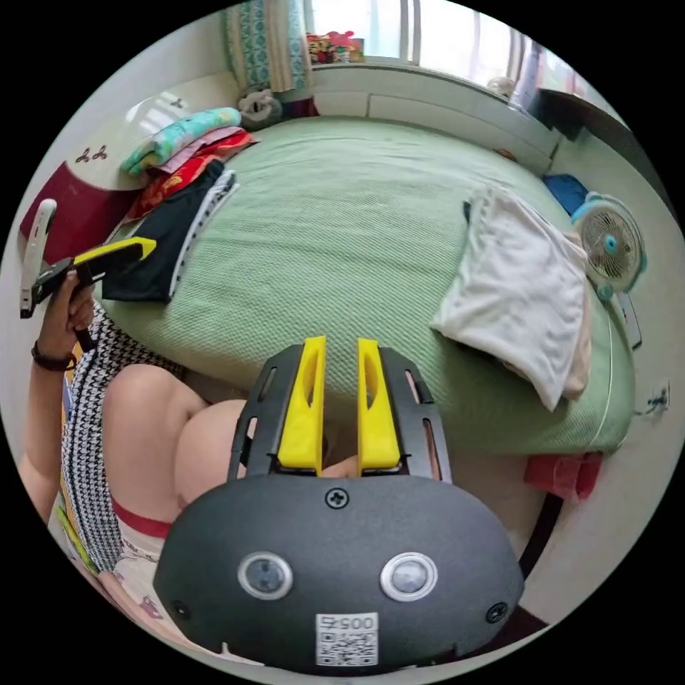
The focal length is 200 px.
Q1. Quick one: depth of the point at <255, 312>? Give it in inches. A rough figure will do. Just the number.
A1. 12

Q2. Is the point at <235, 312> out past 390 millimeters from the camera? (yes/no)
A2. No.

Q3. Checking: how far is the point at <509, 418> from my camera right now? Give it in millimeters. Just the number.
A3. 229

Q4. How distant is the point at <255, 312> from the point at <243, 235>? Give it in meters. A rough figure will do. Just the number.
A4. 0.20

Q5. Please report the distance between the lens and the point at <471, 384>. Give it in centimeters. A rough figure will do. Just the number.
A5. 24

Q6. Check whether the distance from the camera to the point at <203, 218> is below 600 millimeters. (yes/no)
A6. Yes.

